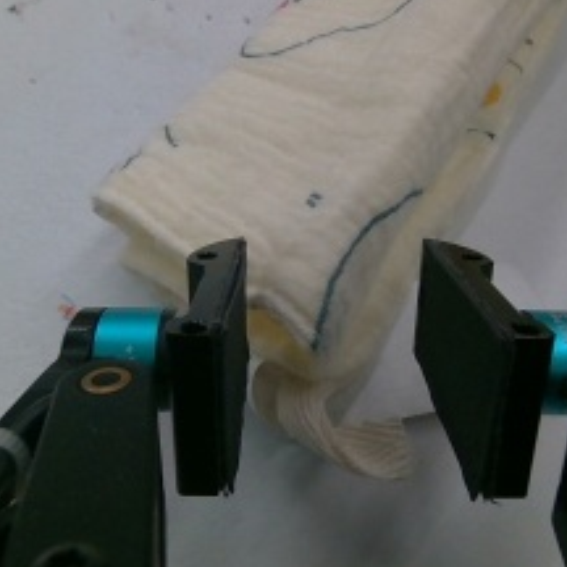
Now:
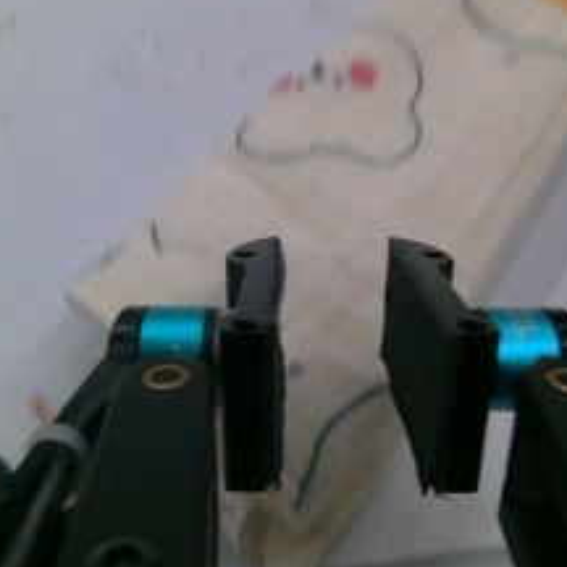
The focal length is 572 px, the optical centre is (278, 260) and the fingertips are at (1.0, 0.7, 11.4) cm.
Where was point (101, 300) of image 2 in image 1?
[126, 198]
